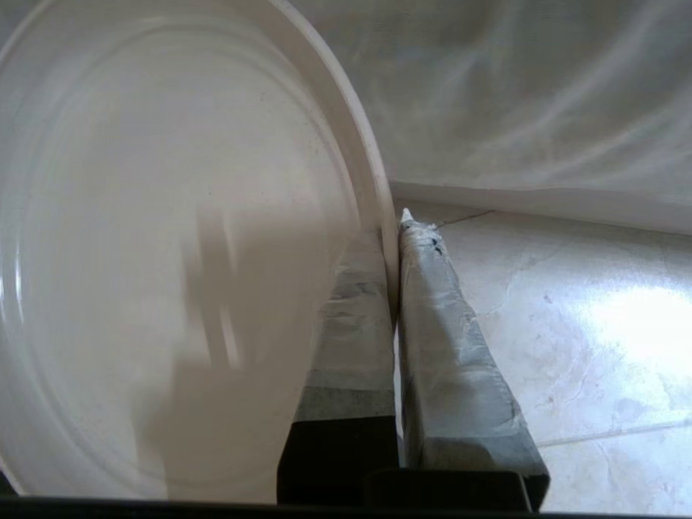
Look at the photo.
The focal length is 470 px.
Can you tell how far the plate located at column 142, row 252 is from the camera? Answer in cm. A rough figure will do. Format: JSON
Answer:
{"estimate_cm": 19}
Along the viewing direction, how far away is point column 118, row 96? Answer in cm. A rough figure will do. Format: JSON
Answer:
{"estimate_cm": 18}
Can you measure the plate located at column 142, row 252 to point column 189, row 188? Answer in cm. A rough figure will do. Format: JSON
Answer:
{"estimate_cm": 3}
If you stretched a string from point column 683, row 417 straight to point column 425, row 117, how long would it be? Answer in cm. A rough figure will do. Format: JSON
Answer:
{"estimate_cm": 55}
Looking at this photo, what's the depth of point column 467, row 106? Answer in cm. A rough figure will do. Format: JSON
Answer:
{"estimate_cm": 27}
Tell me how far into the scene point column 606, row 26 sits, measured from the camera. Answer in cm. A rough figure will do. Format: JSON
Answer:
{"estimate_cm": 21}
